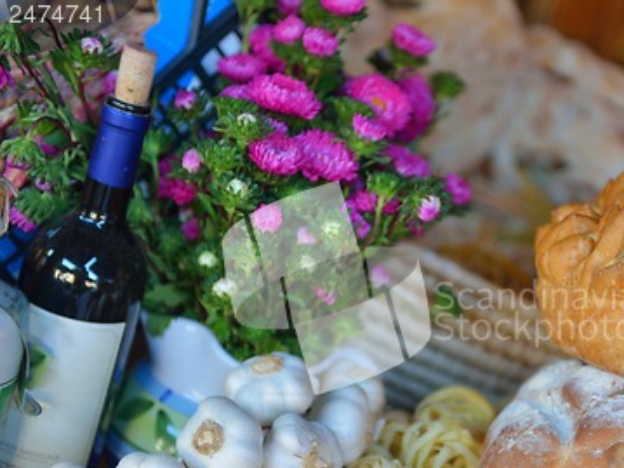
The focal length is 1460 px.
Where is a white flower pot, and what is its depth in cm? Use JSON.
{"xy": [167, 388], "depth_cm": 98.2}
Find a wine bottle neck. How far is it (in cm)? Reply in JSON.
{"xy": [115, 160], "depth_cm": 87.7}
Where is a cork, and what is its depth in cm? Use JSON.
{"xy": [136, 75], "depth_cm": 86.9}
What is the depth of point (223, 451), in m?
0.855
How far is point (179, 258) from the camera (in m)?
0.974
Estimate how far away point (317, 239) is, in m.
0.928
